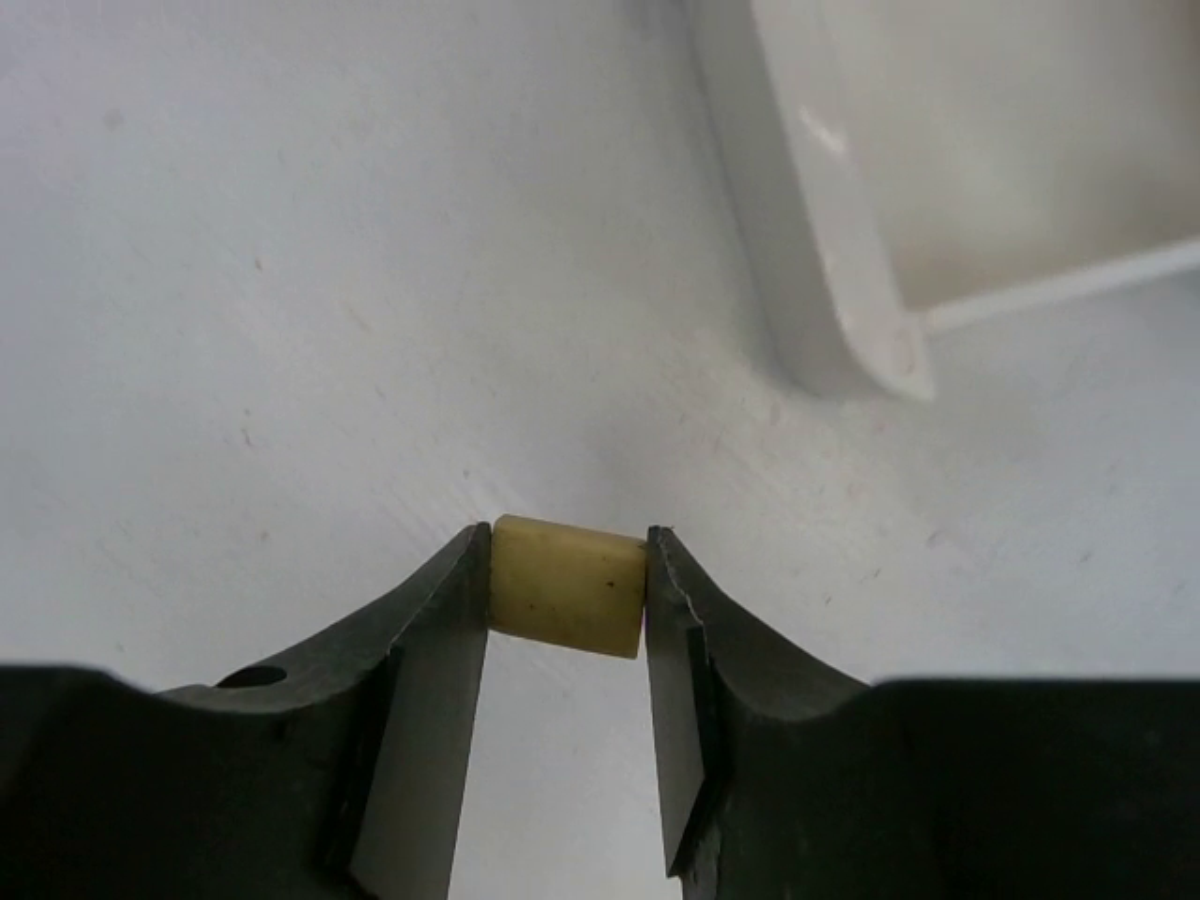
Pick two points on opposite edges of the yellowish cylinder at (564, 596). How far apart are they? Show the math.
Physical span ~ 2.3 cm
Edges: (556, 643), (576, 526)
Span in pixels = sqrt((576 - 556)**2 + (643 - 526)**2) = 119 px
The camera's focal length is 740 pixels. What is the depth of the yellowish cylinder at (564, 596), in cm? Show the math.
Distance = focal length * physical span / span in pixels = 740 * 2.3 / 119 = 14.3 cm
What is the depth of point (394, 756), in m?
0.08
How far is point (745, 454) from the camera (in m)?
0.23
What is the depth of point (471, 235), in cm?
23.3
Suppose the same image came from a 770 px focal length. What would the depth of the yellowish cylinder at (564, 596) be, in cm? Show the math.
Distance = focal length * physical span / span in pixels = 770 * 2.3 / 119 = 14.9 cm
